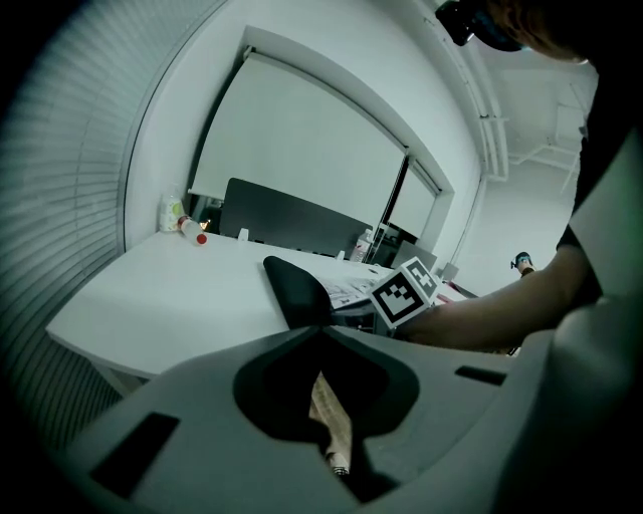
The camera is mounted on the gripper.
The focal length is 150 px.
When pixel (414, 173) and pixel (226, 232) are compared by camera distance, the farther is pixel (414, 173).
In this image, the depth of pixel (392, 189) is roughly 1100 millimetres.
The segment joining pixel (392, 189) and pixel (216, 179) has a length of 1195 millimetres.
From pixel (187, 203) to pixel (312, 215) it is 732 millimetres.
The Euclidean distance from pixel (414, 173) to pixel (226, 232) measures 1621 millimetres.
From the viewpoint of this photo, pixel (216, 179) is 610 millimetres away.
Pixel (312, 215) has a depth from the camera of 713 millimetres.
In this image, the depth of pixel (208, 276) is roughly 330 millimetres.
